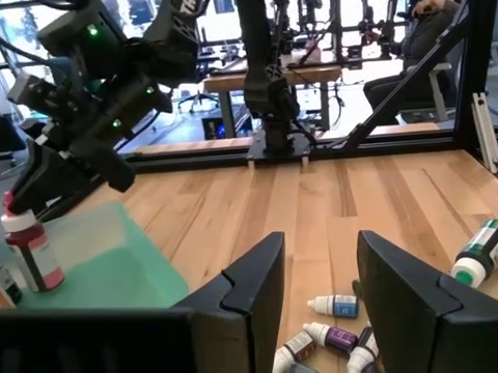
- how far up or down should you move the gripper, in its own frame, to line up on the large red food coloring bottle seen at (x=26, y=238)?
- 11.8 cm down
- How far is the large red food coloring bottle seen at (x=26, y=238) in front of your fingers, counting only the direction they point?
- 22.4 cm
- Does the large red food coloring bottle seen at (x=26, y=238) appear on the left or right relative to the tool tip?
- Left
